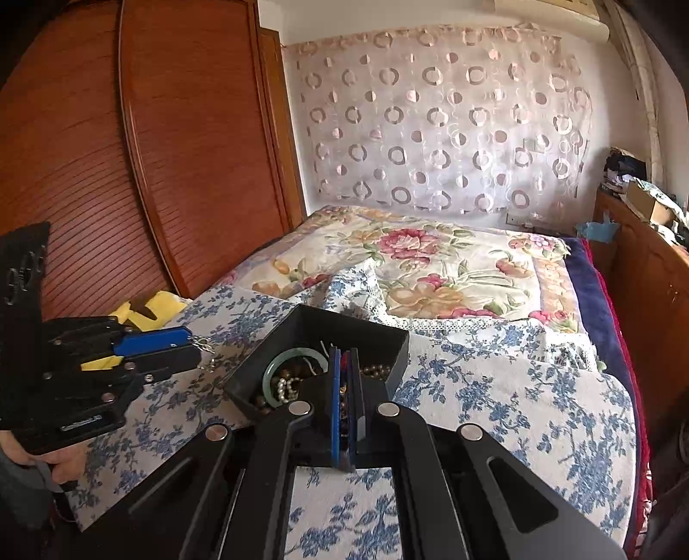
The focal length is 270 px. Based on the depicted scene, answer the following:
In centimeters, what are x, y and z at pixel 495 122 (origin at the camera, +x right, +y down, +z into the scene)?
(104.5, -114.8, 132.2)

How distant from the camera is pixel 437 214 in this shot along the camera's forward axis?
1929mm

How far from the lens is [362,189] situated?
2.087 meters

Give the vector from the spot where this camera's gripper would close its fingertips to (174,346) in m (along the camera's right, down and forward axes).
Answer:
(-0.106, -0.002, 0.009)

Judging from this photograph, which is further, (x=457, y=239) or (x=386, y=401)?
(x=457, y=239)

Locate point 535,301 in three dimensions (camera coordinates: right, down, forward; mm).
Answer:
(630, 34, 703)

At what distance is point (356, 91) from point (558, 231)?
6.058 ft

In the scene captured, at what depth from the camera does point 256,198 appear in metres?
1.180

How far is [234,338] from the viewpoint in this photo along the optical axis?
34.3cm

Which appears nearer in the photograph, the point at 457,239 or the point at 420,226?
the point at 457,239

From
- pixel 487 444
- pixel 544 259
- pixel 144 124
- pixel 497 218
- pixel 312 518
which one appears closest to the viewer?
pixel 487 444

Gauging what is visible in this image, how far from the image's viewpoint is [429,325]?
0.687 metres

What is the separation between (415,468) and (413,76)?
82.50 inches

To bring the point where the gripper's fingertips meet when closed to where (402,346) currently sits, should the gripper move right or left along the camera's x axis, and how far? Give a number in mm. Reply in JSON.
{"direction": "right", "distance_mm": 50}

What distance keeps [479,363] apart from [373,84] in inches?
80.56

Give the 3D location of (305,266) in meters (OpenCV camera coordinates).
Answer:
(-0.147, -0.096, 1.019)

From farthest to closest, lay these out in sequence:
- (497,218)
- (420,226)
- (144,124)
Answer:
(497,218) > (420,226) > (144,124)

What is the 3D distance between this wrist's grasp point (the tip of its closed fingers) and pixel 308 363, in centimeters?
14.5

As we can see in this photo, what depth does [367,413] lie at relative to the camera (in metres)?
0.080

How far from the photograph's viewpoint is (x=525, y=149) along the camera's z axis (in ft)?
4.325

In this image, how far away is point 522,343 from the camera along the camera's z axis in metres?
0.493

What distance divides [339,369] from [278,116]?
2.258 metres

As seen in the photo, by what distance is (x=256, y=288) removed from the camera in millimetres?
853

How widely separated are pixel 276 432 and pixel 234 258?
1173 mm

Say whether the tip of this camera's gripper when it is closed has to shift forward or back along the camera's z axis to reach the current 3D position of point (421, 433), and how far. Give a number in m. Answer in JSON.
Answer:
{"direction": "back", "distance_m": 0.063}

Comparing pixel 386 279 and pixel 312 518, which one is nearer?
pixel 312 518

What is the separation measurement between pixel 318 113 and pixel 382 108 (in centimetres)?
55.1
